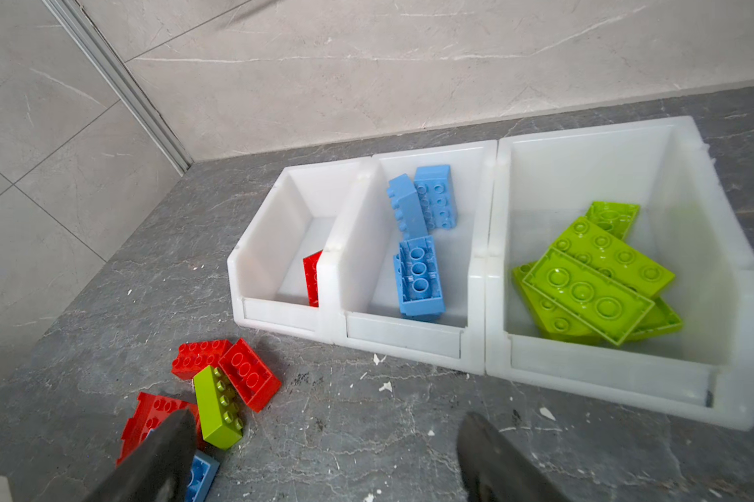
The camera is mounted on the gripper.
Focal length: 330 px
As the camera sees it, are both 'the gripper isn't right of the blue brick at <432, 178>' and 'the blue brick at <432, 178> isn't left of the gripper' true?
Yes.
Of the right or left border of the picture, which does the green brick at <220, 420> sit away from?
Right.
Which direction should the green brick at <220, 420> be nudged, right or left, to bring it sideways toward the blue brick at <432, 178> in the picture?
Right.
If a loop walks image rows from top to bottom, which of the green brick at <220, 420> or the blue brick at <432, 178> does it hit first?
The blue brick.
